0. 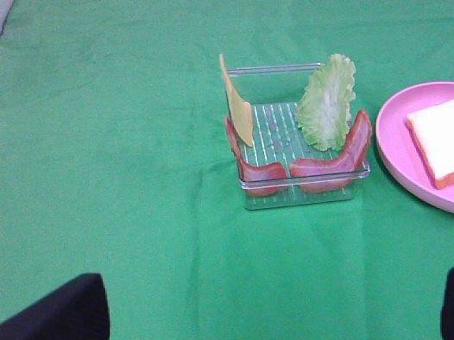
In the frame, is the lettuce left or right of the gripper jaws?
right

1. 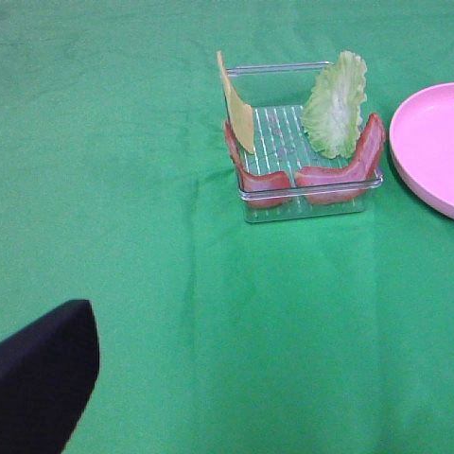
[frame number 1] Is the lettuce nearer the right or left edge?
right

